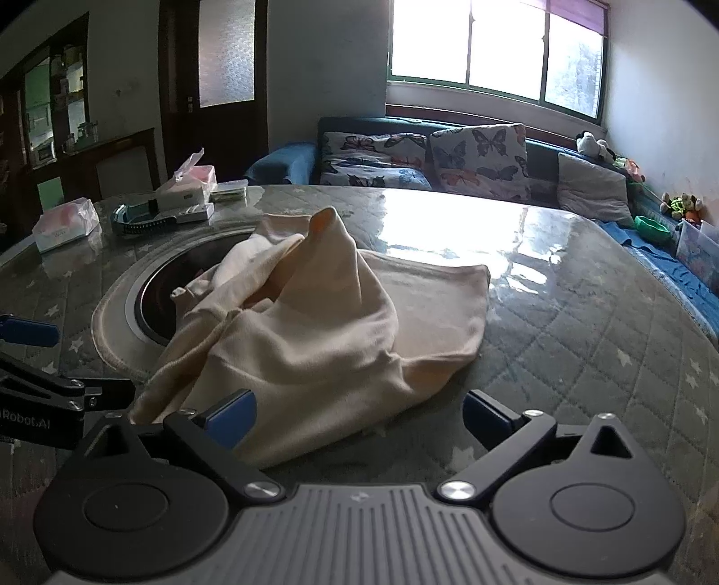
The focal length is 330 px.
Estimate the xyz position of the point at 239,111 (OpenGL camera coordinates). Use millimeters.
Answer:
(-888, 1490, -2041)

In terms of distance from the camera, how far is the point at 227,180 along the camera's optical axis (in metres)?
2.302

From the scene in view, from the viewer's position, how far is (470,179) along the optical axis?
1.774m

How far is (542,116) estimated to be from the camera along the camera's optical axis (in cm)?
217.6

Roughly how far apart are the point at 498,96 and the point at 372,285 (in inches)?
109.88

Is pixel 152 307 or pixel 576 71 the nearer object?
pixel 152 307

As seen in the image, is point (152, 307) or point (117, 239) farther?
point (117, 239)

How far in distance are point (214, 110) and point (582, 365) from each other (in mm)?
2730

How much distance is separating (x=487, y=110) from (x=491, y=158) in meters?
0.918

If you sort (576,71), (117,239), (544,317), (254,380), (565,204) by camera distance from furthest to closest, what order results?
(576,71)
(565,204)
(117,239)
(544,317)
(254,380)

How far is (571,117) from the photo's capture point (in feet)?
7.007

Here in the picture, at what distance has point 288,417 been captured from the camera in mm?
181

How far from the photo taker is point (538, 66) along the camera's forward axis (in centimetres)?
201.5

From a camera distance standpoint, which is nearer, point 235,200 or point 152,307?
point 152,307

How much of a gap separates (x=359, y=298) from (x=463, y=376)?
0.105 meters

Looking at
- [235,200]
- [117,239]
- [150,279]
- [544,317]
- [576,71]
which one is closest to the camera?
[544,317]

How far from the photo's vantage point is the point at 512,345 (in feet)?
0.849

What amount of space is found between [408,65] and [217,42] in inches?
61.12

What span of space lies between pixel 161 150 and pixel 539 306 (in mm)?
2712

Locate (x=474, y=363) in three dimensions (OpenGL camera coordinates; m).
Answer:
(0.087, -0.038, -0.243)

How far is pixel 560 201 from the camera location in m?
1.787

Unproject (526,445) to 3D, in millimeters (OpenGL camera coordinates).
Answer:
(41, -32, -70)

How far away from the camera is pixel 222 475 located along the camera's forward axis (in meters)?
0.060
